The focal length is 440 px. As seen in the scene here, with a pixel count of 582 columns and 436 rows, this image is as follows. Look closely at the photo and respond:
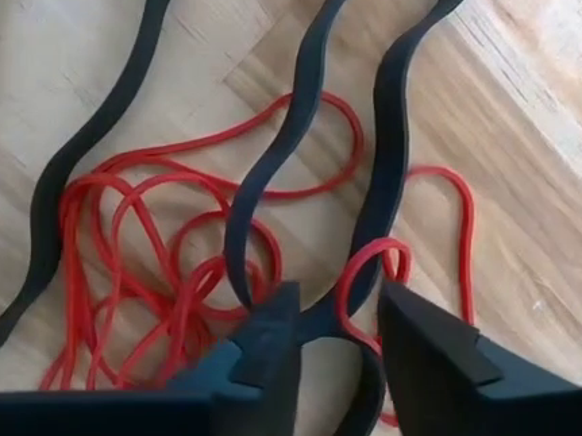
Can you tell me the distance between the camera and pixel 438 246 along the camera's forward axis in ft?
0.439

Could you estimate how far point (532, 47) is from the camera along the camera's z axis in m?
0.130

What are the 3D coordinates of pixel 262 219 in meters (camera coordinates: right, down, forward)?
(-0.008, 0.000, 0.125)

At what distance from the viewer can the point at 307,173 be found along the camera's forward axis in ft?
0.410

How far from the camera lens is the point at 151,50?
0.115 meters

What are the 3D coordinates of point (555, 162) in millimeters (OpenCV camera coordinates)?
(84, -17, 136)

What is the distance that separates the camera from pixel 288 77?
0.397 ft

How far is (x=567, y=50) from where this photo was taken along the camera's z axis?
0.432 ft

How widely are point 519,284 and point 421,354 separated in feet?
0.273

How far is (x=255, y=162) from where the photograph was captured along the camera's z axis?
122mm

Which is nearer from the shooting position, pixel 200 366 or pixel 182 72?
pixel 200 366

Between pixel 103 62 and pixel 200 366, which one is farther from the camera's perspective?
pixel 103 62

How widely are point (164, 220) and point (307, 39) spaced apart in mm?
62

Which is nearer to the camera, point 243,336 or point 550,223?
point 243,336

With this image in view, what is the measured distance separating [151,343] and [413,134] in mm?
96

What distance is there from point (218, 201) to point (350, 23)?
0.062 metres

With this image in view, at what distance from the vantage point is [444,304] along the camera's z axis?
0.137 m
